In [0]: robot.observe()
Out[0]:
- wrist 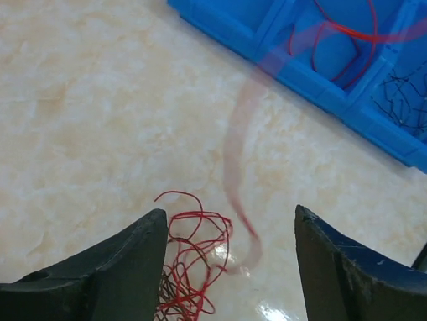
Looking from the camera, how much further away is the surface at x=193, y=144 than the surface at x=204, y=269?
6.9 centimetres

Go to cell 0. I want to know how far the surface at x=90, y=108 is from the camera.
41.0 centimetres

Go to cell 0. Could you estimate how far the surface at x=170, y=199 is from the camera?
38.0 centimetres

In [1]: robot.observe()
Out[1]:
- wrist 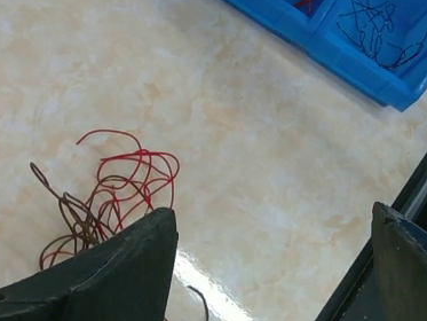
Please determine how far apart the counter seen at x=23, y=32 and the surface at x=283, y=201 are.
30.6 centimetres

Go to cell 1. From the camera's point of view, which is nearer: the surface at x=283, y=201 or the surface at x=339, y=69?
The surface at x=283, y=201

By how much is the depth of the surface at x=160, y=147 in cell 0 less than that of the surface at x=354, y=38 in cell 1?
20.2 centimetres

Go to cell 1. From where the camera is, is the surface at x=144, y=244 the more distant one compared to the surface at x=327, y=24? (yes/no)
No

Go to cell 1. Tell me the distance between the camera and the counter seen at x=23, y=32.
45.7 centimetres

